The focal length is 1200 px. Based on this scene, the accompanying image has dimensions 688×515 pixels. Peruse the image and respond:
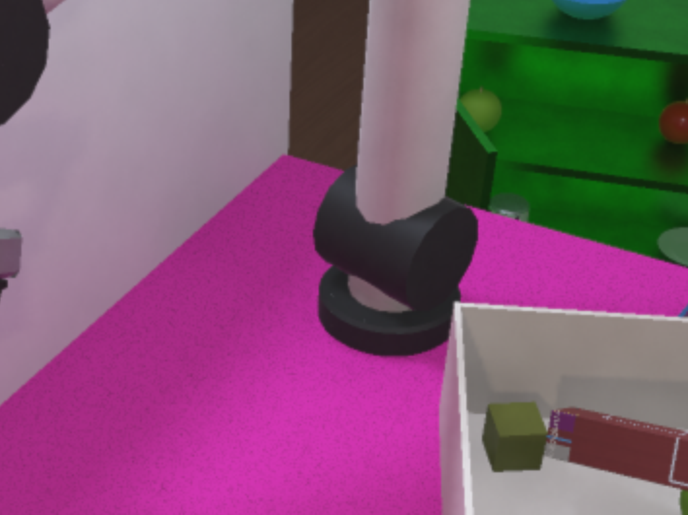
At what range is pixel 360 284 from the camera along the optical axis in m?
1.15

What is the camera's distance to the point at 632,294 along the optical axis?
1.26 meters

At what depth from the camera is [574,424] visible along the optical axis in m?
0.95

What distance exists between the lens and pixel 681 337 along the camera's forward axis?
3.381 feet

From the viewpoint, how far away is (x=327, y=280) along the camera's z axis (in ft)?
3.91

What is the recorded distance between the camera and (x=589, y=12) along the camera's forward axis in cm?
205.5

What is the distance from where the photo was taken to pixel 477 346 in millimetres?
1045

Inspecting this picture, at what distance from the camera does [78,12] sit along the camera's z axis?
1011 millimetres

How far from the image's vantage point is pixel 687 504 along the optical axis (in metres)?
0.95
